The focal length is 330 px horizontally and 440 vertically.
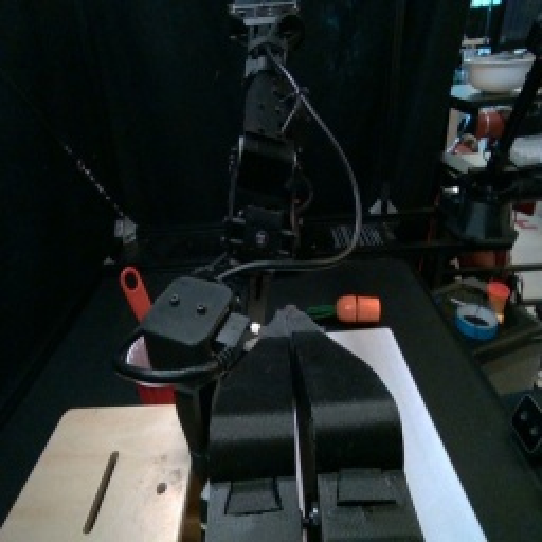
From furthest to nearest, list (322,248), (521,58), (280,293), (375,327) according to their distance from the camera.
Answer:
1. (521,58)
2. (322,248)
3. (280,293)
4. (375,327)

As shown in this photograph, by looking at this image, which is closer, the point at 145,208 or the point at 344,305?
the point at 344,305

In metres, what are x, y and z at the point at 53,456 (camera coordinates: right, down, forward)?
(-0.201, 0.124, 0.298)

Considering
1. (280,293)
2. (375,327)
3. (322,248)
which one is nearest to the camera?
(375,327)

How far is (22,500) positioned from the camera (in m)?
0.272

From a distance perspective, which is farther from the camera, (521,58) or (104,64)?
(521,58)

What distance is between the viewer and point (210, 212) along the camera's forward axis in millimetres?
902

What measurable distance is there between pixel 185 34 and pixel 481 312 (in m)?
0.863

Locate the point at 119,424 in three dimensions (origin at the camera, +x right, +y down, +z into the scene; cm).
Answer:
(-15.0, 10.9, 32.0)

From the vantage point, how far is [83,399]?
0.489 metres

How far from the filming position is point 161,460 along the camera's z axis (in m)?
0.289

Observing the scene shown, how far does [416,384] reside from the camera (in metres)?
0.468

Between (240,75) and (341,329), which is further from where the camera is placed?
(240,75)

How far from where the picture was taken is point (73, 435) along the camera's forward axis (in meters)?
0.314

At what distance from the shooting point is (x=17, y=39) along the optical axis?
56.3 cm

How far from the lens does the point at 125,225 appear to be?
0.880 metres

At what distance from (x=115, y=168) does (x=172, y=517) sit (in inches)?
29.78

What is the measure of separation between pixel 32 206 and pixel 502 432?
0.779 metres

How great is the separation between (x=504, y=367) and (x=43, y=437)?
910 mm

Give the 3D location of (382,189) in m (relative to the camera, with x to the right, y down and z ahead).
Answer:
(0.292, -0.173, 0.860)

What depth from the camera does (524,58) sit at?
0.866m

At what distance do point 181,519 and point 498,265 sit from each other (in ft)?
4.071

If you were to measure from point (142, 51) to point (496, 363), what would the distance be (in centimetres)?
98.5
